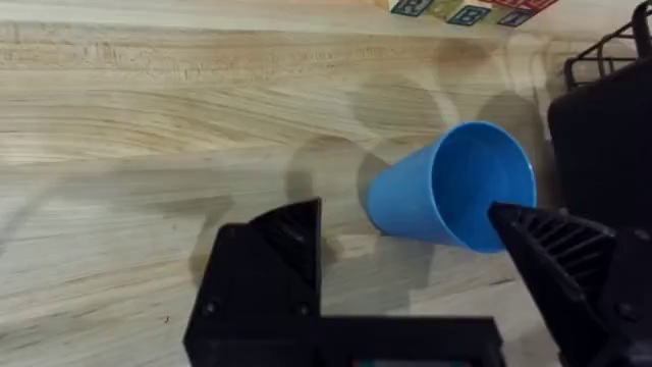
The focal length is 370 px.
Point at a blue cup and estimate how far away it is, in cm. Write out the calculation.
Position in the image: (431, 195)
Edge pixels: (424, 147), (488, 252)
Apparent size = sqrt((488 - 424)**2 + (252 - 147)**2) = 123 px
Real size ~ 6.8 cm
Depth = focal length * real size / apparent size = 370 * 6.8 / 123 = 20.5 cm
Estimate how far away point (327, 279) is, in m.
0.276
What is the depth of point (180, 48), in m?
0.270
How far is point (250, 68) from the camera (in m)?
0.285
